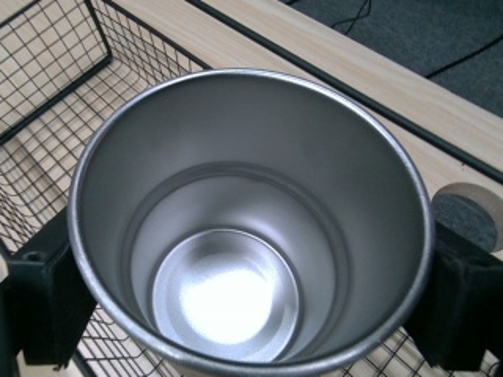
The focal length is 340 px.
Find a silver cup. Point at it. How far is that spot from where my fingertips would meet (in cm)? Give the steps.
Where the fingertips would meet: pixel (229, 208), depth ≈ 11.2 cm
Silver cup: pixel (250, 215), depth ≈ 12.1 cm
Forward = object depth − fingertip depth = 12.1 − 11.2 = 0.9 cm
Right of the fingertips ≈ 0.8 cm
Down from the fingertips ≈ 0.3 cm
Total distance = √(forward² + right² + down²) = √(0.9² + 0.8² + 0.3²) = 1.2 cm
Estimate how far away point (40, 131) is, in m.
0.289
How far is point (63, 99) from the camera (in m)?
0.305
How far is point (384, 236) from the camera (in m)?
0.080
